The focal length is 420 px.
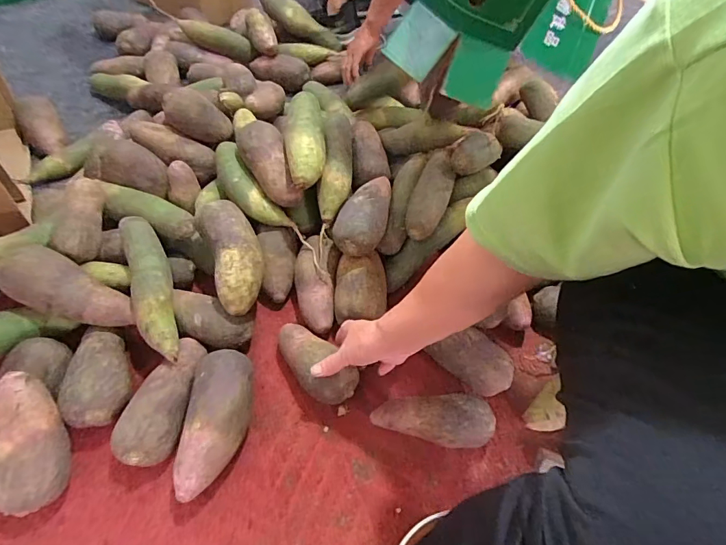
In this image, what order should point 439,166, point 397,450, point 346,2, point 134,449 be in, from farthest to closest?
point 346,2
point 439,166
point 397,450
point 134,449

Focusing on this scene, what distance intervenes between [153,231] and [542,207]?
1.821 ft

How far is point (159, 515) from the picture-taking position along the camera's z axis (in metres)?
0.495

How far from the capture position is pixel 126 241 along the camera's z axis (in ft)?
1.940

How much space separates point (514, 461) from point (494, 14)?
0.547 meters

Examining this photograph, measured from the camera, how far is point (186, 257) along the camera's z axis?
67.8 cm

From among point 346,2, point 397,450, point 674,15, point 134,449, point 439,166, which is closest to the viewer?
point 674,15

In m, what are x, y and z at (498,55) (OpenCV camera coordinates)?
(0.164, -0.262, 0.508)

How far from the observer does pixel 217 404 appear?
0.498 metres

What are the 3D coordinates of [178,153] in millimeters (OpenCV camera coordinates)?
(-320, -207, 728)

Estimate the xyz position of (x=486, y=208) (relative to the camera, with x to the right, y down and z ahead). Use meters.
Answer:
(0.083, -0.043, 0.283)

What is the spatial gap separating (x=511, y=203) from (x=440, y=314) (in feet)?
0.565

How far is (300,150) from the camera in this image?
597mm

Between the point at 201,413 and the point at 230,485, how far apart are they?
0.347 ft

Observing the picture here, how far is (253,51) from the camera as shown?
1119mm

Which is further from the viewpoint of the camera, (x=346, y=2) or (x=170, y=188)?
(x=346, y=2)

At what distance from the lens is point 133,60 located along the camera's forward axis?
1.032 meters

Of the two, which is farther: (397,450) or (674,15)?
(397,450)

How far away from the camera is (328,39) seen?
3.782 ft

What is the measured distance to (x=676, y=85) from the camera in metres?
0.155

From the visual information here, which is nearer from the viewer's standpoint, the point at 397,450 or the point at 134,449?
the point at 134,449

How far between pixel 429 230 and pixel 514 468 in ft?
1.137

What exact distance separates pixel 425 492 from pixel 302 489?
6.08 inches
